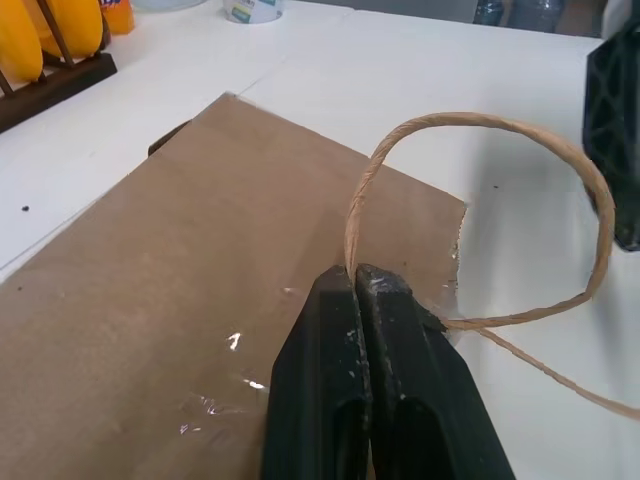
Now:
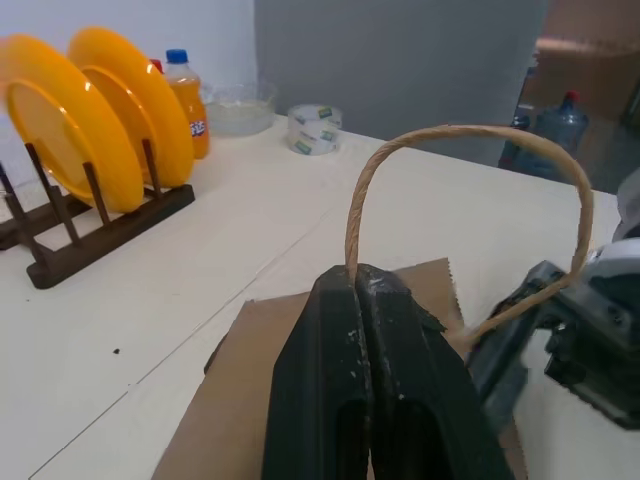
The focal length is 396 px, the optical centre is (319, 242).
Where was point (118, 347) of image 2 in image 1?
[26, 204]
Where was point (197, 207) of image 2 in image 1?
[118, 79]
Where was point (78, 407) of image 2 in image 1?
out of view
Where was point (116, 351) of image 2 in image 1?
[25, 208]
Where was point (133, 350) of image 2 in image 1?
[42, 209]
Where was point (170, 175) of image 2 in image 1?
[79, 40]
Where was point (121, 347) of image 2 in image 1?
[29, 204]
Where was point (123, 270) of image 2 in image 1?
[33, 141]
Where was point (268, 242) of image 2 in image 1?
[197, 104]
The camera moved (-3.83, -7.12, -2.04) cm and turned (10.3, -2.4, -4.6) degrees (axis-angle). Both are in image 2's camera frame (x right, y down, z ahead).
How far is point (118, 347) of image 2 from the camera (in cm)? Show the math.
Same point in image 1: (26, 204)
Lens distortion: small
Corrected for the turn = (26, 204) rotated by (-10.3, 2.4, 4.6) degrees = (54, 253)
Shift in y = 253 − 347 = -94 px
Pixels from centre = 253 − 242 = 11 px
Depth = (focal length × move down − pixels from centre × move ahead) / shift = (396 × (-7.12) − 11 × (-2.04)) / (-94) = (-2819.52 − (-22.44)) / (-94) = -2797.08 / (-94) = 29.8 cm
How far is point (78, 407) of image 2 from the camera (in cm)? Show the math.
Same point in image 1: out of view, so can't triangulate
Depth by eye ≈ 26.0 cm
